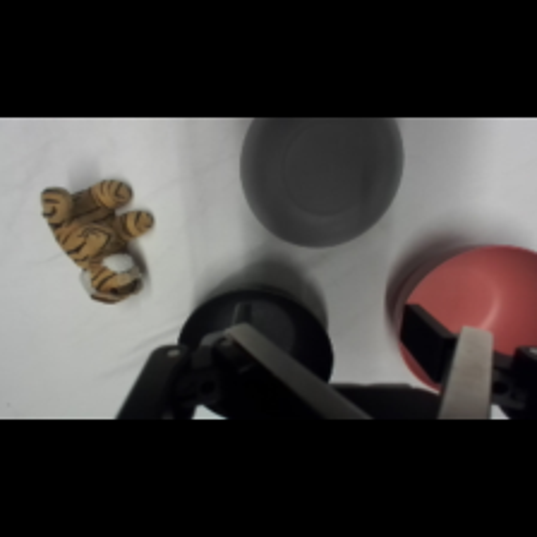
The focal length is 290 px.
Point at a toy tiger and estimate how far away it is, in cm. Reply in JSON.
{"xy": [99, 238], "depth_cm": 28.7}
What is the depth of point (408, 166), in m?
0.318
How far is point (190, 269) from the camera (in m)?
0.363
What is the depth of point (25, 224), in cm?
35.3
